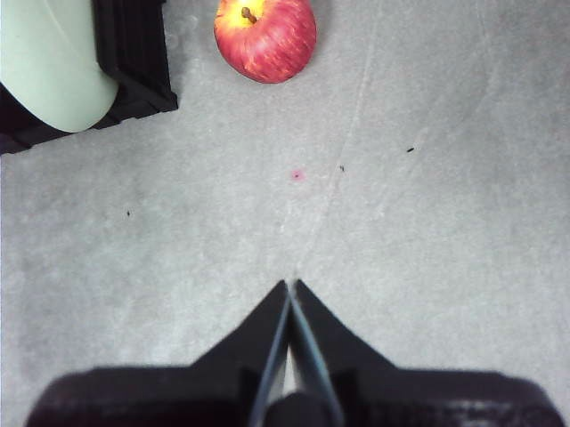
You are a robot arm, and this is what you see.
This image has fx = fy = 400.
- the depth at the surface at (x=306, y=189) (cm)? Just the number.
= 31.9
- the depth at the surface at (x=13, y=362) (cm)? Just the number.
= 37.7
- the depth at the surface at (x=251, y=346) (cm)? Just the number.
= 8.6
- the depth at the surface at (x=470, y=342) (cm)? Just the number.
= 27.7
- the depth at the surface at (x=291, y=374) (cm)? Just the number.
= 30.7
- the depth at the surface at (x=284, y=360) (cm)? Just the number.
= 11.1
